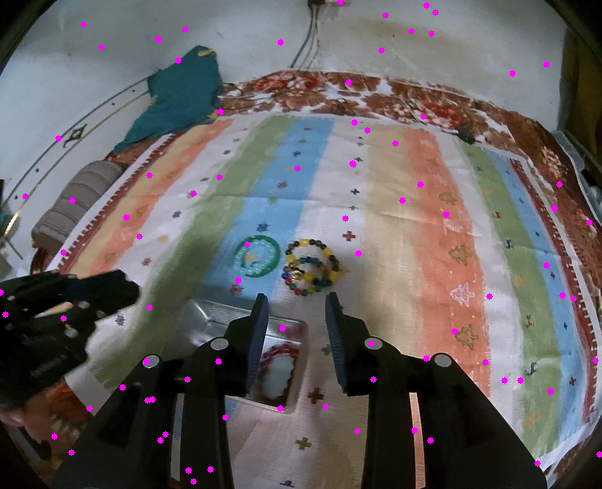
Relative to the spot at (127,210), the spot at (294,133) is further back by 11.8 centimeters.
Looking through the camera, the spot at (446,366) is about 6.1 centimeters away.
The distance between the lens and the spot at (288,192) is 42.5 centimeters.
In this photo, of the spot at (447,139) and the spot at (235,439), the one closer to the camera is the spot at (235,439).
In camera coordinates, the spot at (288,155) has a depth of 50.5 centimeters.
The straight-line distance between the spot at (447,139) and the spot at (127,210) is 89.5 centimeters.
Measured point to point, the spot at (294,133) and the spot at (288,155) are 11.5 centimeters apart.
